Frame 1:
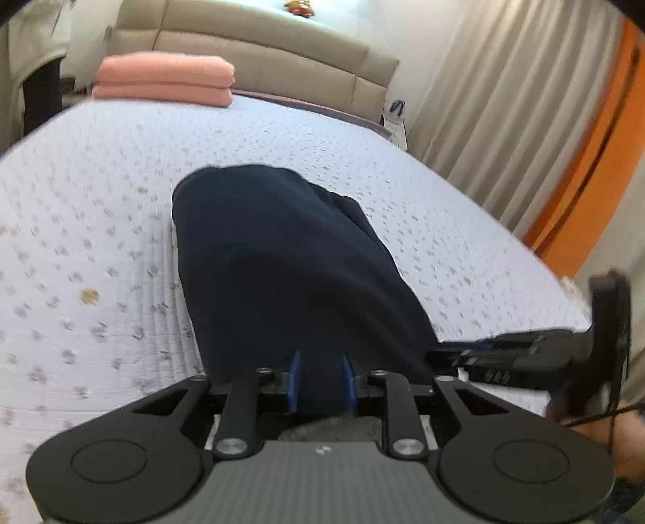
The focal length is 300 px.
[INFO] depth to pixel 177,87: 95.2 cm
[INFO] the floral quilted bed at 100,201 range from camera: 34.6 cm
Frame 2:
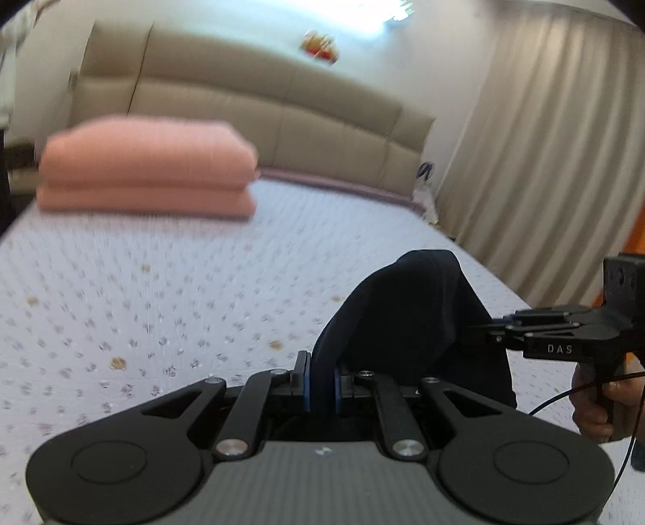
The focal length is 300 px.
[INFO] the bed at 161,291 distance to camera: 42.1 cm
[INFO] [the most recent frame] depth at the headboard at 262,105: 113.0 cm
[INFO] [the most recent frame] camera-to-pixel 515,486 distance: 4.0 cm
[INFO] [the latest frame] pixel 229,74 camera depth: 100.2 cm
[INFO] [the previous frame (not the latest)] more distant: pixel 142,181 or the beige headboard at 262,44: the beige headboard at 262,44
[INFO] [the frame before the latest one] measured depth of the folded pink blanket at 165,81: 90.9 cm
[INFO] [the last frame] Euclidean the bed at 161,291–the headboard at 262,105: 106.2 cm
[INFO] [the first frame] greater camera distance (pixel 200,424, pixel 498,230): pixel 498,230
